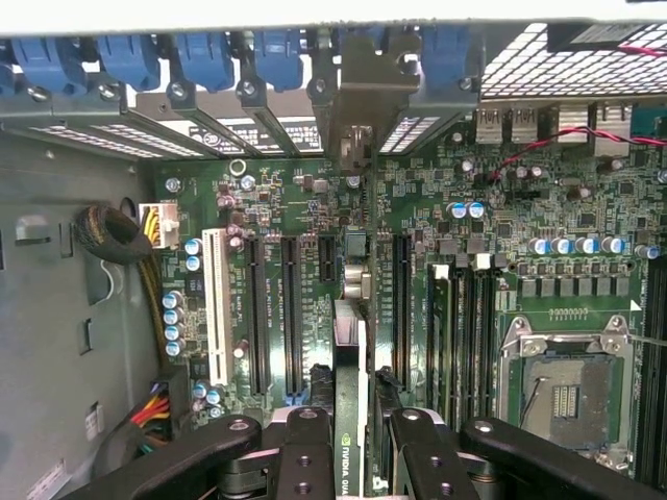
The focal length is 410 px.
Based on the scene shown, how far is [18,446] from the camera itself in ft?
0.456

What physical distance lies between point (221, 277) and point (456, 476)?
0.171 meters

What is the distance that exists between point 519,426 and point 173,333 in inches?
8.10

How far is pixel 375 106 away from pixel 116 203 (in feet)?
0.470

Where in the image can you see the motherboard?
[563, 208]

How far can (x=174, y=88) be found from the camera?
114mm

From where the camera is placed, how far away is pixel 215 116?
133mm

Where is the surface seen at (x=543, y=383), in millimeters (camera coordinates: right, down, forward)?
(121, 74, 234)

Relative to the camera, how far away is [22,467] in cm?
14.1

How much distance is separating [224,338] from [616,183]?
9.11 inches

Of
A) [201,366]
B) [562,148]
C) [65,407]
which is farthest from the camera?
[201,366]

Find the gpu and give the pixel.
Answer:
(349, 464)

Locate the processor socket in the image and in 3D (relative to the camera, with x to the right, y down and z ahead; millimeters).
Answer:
(568, 385), at (136, 76, 234)

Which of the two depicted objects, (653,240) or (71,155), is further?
(653,240)

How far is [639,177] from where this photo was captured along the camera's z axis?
22.3 centimetres

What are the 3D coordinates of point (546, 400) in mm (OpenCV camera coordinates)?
(124, 84, 235)

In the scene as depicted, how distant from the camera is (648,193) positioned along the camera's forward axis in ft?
0.735

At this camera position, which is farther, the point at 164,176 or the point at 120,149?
the point at 164,176

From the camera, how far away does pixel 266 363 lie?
23.5 centimetres

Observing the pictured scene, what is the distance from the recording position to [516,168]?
0.701ft
